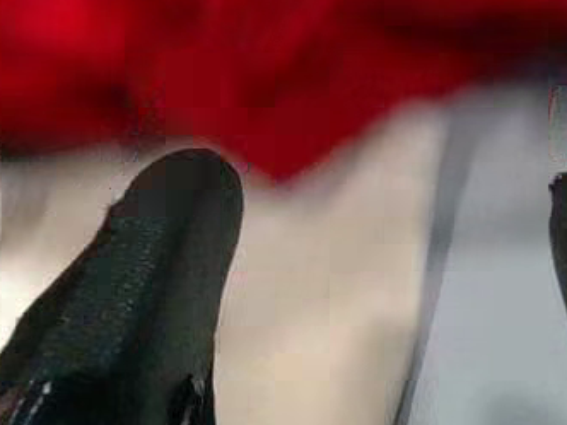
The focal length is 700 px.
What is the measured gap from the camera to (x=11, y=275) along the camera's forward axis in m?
0.18

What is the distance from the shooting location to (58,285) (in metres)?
0.07

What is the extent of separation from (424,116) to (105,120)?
0.291 feet

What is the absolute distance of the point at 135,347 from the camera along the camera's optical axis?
0.07m

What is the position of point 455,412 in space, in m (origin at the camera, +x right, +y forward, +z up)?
(0.034, 0.141, -0.040)

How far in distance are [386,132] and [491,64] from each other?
37 mm

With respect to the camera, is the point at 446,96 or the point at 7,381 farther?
the point at 446,96

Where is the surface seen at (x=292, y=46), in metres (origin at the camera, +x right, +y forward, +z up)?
(0.002, 0.182, 0.044)

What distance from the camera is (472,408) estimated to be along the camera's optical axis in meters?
0.14

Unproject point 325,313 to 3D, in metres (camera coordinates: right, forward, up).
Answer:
(0.009, 0.157, -0.022)

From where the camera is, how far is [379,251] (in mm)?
163

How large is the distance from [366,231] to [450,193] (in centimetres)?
2.3

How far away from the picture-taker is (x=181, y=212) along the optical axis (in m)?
0.08

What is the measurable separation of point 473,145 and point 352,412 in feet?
0.24

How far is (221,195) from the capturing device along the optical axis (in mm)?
92

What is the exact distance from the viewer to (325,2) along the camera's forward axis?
18.1 cm

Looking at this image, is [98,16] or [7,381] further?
[98,16]

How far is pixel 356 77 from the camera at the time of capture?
0.604ft

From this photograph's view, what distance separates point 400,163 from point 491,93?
33 millimetres

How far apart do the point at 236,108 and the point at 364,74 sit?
0.04 m
